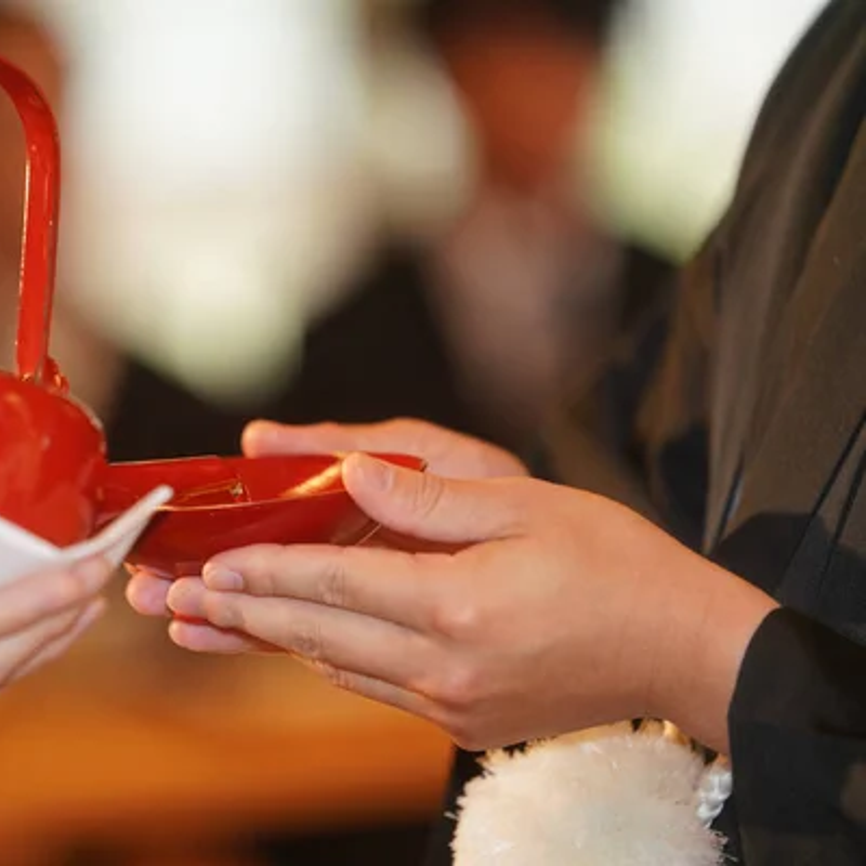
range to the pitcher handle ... 80 cm
